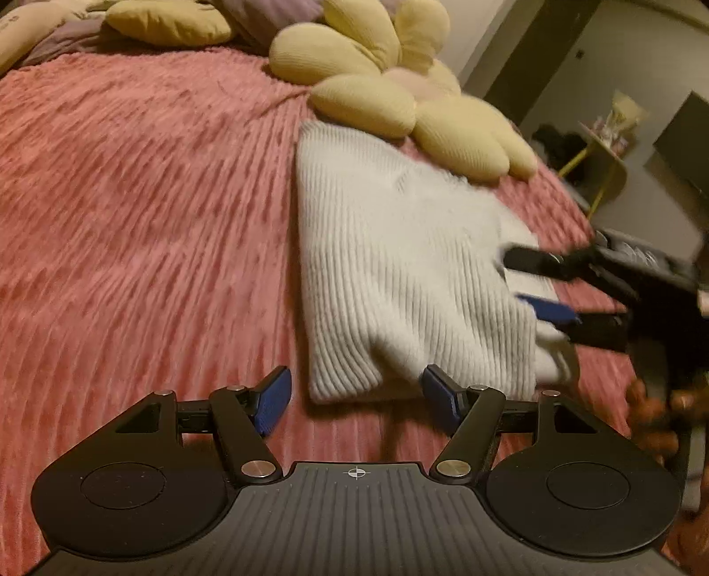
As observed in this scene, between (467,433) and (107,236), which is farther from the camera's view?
(107,236)

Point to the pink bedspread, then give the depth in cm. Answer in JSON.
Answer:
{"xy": [142, 221], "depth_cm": 20.4}

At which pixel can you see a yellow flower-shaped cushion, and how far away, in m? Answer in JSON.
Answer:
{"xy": [399, 97], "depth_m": 0.411}

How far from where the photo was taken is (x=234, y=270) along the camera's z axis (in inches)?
7.95

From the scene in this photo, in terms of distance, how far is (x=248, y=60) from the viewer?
0.47 metres

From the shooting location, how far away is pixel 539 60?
7.855 ft

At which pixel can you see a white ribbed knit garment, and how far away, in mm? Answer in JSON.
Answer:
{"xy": [399, 275], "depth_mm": 160}

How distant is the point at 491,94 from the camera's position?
317.9 centimetres

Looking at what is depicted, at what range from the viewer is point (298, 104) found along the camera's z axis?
1.355 feet

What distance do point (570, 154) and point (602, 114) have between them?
21.62 inches

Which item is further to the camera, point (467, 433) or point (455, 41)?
point (455, 41)

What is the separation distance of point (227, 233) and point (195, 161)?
0.337ft

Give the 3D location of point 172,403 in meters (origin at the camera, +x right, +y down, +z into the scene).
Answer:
(-0.053, 0.032, 0.082)

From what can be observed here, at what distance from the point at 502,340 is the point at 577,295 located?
0.963ft

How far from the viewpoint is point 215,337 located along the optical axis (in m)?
0.17

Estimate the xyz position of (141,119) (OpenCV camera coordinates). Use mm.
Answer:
(-230, -186, 266)

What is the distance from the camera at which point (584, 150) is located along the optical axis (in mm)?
1595

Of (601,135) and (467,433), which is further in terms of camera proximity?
(601,135)

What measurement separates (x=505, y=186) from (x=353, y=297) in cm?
43.7

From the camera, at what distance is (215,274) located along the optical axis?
195mm
